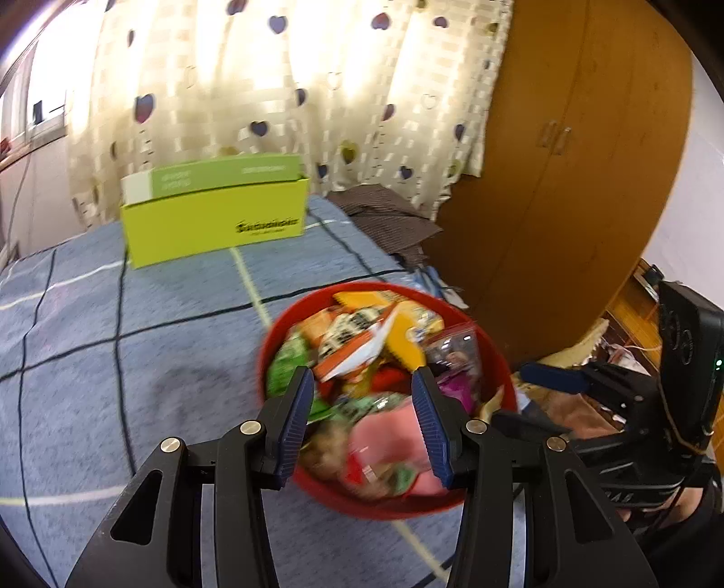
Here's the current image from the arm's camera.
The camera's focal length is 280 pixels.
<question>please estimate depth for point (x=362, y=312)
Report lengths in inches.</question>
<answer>8.2 in</answer>
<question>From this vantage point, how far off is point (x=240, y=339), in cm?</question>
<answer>25.7 cm</answer>
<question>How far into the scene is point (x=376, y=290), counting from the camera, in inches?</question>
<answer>11.2 in</answer>
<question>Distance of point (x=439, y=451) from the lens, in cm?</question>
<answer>7.4 cm</answer>
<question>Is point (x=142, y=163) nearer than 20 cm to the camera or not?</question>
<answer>no</answer>
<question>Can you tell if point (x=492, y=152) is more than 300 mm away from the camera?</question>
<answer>yes</answer>
